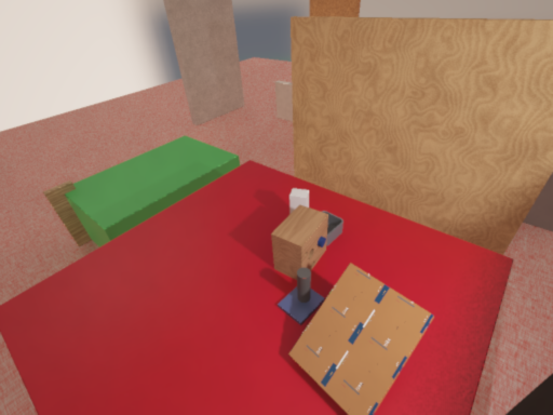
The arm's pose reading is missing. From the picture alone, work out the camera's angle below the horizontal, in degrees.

38°

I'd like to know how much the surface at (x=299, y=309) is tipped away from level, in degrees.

0°

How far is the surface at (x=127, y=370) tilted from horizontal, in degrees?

0°

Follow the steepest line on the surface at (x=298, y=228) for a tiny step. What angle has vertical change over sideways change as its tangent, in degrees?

0°

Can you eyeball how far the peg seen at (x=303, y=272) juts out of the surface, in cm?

6.8 cm

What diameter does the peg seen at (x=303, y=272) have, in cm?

2.4 cm

